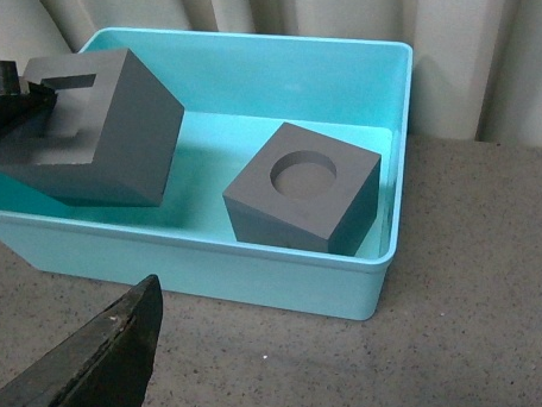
remaining end effector advance to the box located at (344, 89)? I need it in meters. 0.385 m
